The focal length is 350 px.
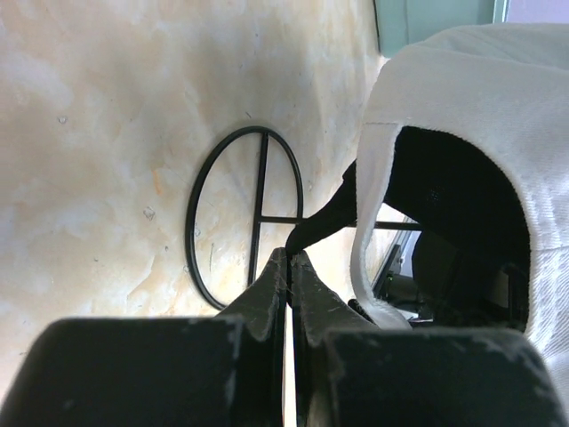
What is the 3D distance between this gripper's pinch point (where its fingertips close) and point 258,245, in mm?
133

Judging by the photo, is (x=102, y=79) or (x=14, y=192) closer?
(x=14, y=192)

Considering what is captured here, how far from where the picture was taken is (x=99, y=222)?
0.17m

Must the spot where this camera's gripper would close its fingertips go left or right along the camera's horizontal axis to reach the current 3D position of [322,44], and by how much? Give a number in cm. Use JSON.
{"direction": "right", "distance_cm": 3.1}

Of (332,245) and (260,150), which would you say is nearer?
(260,150)

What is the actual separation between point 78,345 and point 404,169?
15.2cm

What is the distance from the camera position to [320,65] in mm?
334

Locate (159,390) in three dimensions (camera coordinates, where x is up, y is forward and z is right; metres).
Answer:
(-0.015, 0.030, -0.011)

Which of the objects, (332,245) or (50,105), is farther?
(332,245)

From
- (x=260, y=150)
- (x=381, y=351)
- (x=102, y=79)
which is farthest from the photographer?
(x=260, y=150)

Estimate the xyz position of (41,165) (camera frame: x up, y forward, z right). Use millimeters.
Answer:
(20, 141, -102)

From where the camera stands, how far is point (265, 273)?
4.54 inches

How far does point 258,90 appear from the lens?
0.842 ft

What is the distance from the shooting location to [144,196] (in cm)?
18.5

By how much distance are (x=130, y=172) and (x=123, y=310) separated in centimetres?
7.3

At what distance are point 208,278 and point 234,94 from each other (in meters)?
0.13

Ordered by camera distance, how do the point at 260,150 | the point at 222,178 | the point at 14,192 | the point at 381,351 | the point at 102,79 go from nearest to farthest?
the point at 381,351 → the point at 14,192 → the point at 102,79 → the point at 222,178 → the point at 260,150

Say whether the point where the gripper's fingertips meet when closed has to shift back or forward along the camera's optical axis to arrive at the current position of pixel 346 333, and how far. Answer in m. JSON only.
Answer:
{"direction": "back", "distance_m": 0.115}

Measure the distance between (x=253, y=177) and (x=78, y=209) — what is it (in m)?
0.13

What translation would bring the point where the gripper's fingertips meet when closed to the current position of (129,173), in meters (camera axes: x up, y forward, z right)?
(0.040, 0.026, -0.082)

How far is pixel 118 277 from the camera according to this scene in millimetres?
178

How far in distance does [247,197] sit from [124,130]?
0.358ft

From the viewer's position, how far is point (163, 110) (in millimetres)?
188

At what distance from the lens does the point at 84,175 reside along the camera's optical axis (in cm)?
15.6

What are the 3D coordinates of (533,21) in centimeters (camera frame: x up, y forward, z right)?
(33.1, 59.2, 42.2)

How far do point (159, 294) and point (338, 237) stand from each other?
26.6 centimetres

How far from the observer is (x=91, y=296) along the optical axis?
0.545 feet
